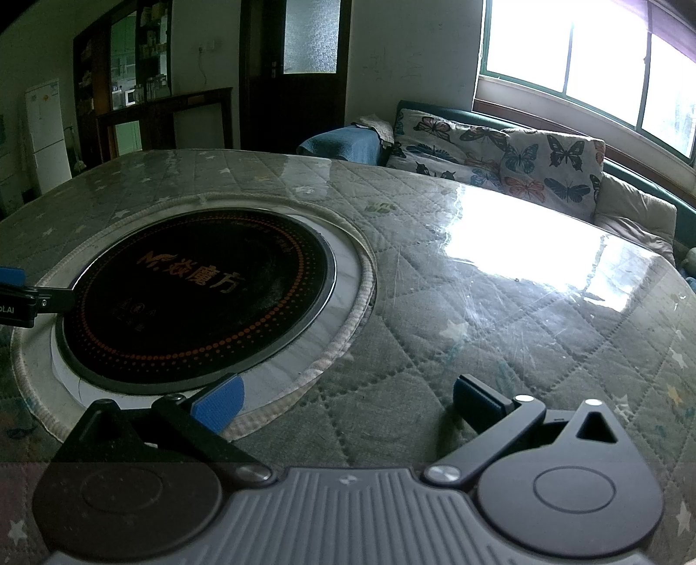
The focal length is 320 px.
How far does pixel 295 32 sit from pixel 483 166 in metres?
1.814

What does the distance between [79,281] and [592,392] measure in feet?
1.321

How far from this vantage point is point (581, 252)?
0.303m

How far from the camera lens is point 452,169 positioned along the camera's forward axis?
1414 mm

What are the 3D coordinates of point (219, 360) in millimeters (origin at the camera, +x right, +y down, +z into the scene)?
(-73, 33, 167)

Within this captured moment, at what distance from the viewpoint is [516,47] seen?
1.628 metres

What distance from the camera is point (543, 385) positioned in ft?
0.520

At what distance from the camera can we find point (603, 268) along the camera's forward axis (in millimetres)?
279

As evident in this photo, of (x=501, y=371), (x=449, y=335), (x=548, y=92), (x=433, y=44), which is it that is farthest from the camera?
(x=548, y=92)

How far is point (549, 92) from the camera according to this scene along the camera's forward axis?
5.635ft

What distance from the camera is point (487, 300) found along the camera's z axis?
0.217 meters

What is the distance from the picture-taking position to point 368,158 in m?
1.362

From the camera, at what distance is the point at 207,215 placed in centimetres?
30.6

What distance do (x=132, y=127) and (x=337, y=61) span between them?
9.606ft

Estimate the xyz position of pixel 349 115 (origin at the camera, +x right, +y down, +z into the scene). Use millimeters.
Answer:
(-9, -1164, 1806)

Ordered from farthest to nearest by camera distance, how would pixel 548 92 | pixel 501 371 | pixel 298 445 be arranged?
pixel 548 92 > pixel 501 371 > pixel 298 445

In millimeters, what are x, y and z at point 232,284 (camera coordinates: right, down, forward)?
(-86, -12, 222)

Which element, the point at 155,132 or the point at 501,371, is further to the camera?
the point at 155,132

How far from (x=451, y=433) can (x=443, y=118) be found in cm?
182.1

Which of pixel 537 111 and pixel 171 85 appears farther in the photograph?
pixel 171 85

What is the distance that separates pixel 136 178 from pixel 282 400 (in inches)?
19.66

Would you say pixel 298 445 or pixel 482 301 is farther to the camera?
pixel 482 301

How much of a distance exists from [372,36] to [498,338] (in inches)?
80.55
